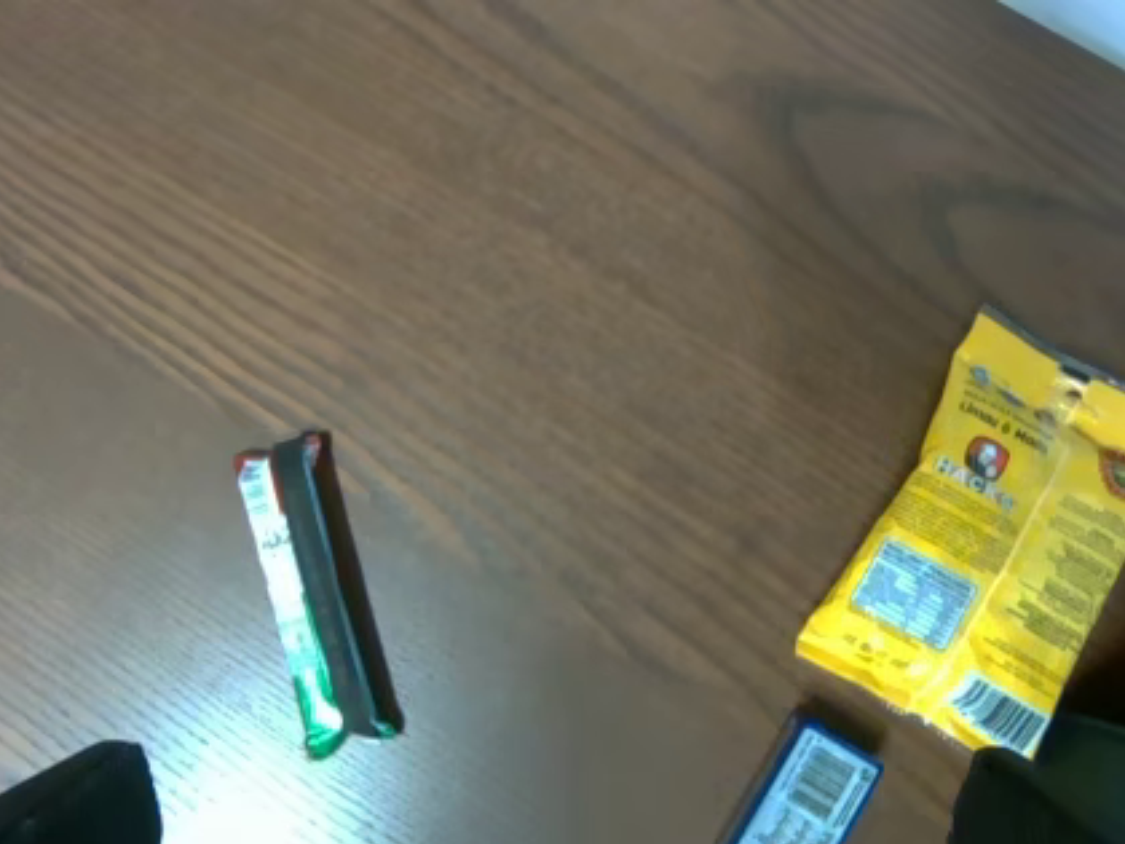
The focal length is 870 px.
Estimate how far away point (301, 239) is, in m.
0.40
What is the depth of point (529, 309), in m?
0.40
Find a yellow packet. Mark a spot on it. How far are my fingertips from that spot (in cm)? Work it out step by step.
Where the fingertips would meet: at (538, 791), depth ≈ 9.5 cm
Yellow packet: at (954, 617), depth ≈ 35.8 cm
Forward = object depth - fingertip depth = 35.8 - 9.5 = 26.3 cm
Right of the fingertips ≈ 16.9 cm
Down from the fingertips ≈ 2.2 cm
Straight-line distance = sqrt(forward^2 + right^2 + down^2) = sqrt(26.3^2 + 16.9^2 + 2.2^2) = 31.3 cm
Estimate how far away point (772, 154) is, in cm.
40.2
